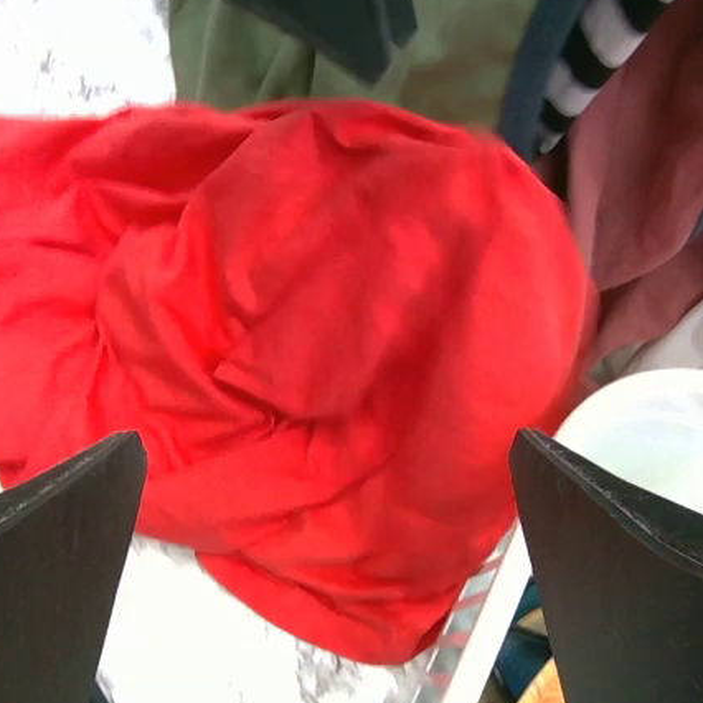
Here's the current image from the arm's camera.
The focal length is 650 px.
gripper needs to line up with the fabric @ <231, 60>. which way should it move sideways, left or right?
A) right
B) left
B)
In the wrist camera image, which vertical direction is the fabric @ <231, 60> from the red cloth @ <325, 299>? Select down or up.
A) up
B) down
A)
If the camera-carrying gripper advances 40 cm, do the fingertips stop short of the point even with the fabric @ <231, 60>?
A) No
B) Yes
A)
